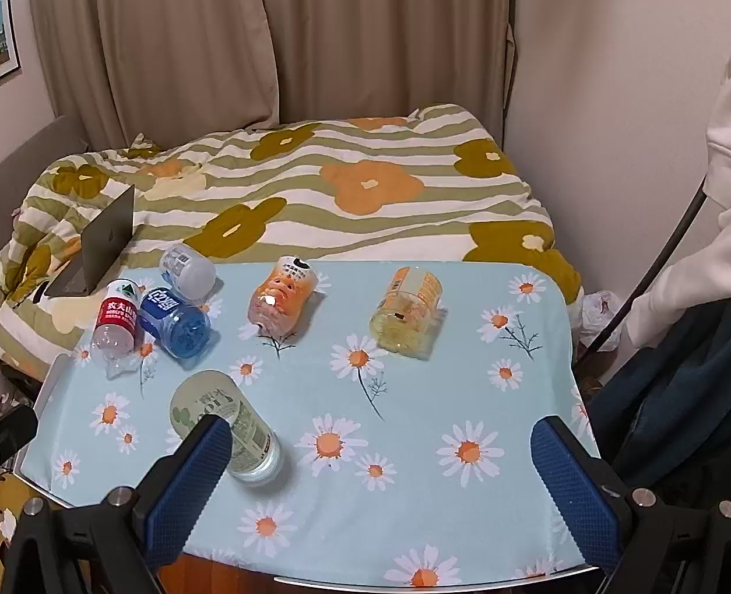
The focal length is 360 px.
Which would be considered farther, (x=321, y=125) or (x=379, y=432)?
(x=321, y=125)

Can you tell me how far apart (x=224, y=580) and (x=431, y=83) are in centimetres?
202.8

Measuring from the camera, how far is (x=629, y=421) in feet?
0.91

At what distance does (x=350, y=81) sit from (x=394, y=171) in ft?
2.18

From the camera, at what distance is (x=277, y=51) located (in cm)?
118.8

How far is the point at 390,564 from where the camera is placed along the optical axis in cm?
23.9

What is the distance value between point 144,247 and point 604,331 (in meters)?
1.15

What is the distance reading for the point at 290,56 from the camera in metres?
1.23

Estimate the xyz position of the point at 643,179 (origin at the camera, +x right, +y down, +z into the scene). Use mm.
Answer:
(609, -271, 584)

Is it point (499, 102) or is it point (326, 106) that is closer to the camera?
point (499, 102)

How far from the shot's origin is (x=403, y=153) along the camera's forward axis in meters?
1.10

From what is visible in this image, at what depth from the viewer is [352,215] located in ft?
2.92

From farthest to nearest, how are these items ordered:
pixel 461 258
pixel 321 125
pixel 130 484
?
pixel 321 125 > pixel 461 258 > pixel 130 484

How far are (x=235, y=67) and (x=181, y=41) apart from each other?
1.006ft

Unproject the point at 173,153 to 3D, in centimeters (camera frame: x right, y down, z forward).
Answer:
(-83.5, -63.4, 130.9)

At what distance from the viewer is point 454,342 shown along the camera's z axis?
0.40m

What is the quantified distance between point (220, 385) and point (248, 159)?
3.730 ft

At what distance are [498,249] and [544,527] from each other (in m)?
0.47

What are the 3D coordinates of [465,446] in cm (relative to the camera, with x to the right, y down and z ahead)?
(9.5, 14.2, 31.2)

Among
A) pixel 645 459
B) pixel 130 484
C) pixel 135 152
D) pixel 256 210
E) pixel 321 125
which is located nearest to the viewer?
pixel 645 459

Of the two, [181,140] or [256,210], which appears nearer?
[256,210]

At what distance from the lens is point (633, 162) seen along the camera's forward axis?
0.61 metres

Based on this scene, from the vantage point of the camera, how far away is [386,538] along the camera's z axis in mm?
256
